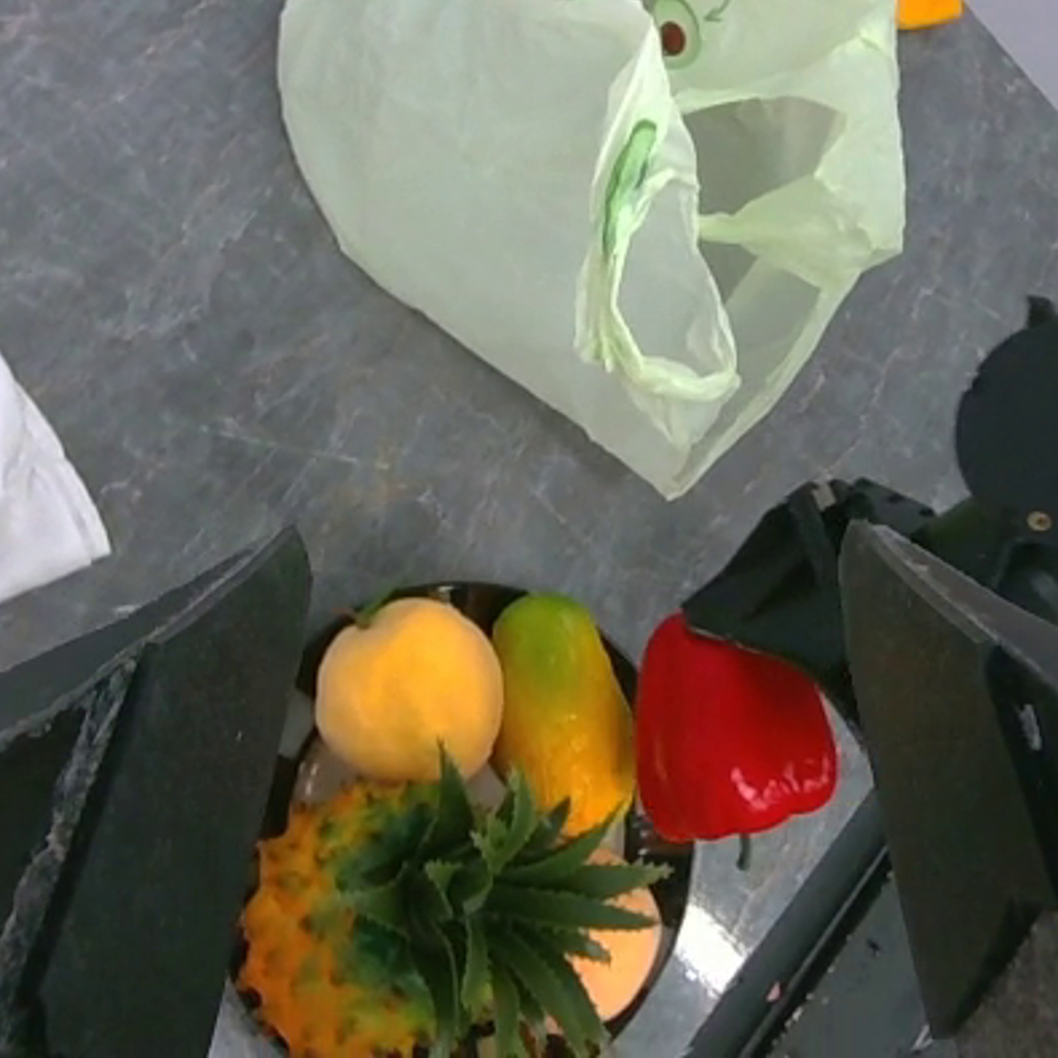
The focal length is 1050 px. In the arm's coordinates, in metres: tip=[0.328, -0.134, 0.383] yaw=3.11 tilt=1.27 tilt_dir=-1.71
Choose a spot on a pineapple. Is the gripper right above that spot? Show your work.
Pineapple: at (416, 917)
Going straight down, the gripper lands at: (328, 731)
Gap right in the picture ~ 0.025 m
Gap up in the picture ~ -0.064 m
Picture right, in the arm's axes = (cos(yaw), sin(yaw)) = (cos(3.11), sin(3.11)) = (-1.000, 0.032)
Picture up, in the arm's axes = (-sin(yaw), cos(yaw)) = (-0.032, -1.000)
Move = gap right * picture right + gap up * picture up = 0.025 * (-1.000, 0.032) + (-0.064) * (-0.032, -1.000) = (-0.023, 0.065) m
Goal = tip + move = (0.328, -0.134) + (-0.023, 0.065) = (0.305, -0.069) m
Distance to move = sqrt((-0.023)**2 + 0.065**2) = 0.069 m
Lined up (within 0.02 m)? 0.069 >= 0.02, so no
